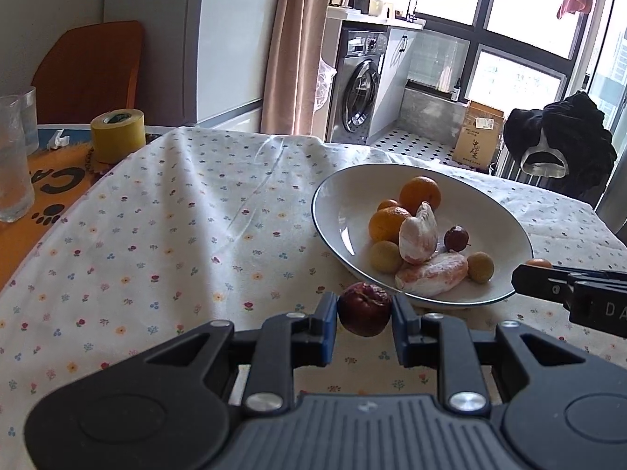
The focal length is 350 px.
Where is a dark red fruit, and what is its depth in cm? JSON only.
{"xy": [363, 303], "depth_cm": 13.1}
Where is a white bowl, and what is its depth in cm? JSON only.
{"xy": [347, 198], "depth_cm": 34.0}
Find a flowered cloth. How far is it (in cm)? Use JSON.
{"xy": [197, 230], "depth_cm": 27.0}
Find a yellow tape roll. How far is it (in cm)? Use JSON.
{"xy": [117, 131], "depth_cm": 34.5}
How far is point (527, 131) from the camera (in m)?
1.126
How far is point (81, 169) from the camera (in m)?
0.337
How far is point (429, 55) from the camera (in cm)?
261.1
